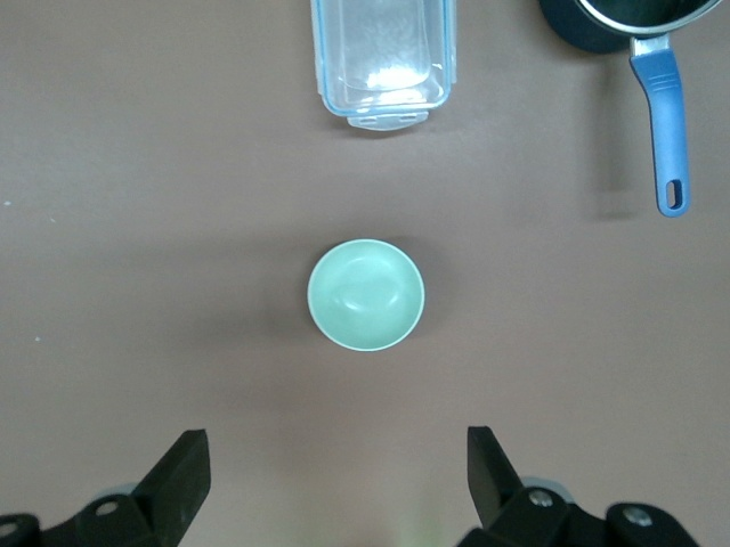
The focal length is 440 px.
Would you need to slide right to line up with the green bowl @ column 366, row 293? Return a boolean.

True

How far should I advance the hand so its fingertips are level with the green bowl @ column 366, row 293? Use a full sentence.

Looking down the gripper's axis, the fingertips are behind the green bowl @ column 366, row 293 by 39 cm.

